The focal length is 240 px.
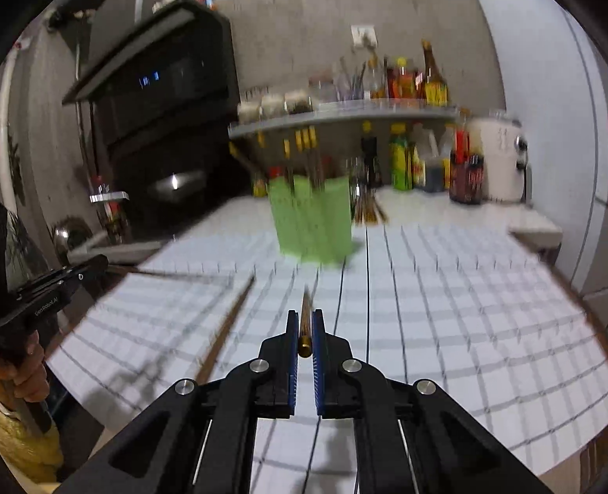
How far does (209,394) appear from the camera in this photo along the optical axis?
6.2cm

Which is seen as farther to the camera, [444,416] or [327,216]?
[327,216]

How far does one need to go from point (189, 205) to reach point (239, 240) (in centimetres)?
38.9

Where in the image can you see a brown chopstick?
[305,327]

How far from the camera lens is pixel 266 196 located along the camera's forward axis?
3.101 feet

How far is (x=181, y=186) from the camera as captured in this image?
0.77 metres

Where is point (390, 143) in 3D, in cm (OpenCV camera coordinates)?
(30.1, -36.7, 75.2)

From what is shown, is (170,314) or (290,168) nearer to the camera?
(170,314)

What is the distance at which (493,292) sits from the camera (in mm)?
268

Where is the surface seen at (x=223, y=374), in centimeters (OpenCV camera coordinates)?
(-8.9, 13.9, 22.8)

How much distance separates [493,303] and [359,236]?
30.8cm

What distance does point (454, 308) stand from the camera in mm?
263

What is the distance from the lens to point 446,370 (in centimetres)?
18.7

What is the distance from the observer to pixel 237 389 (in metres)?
0.06

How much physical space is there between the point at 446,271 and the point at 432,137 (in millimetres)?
556

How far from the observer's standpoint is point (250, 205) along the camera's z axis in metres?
0.88

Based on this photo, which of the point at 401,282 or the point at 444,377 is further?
the point at 401,282

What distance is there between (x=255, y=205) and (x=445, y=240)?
65.5 centimetres
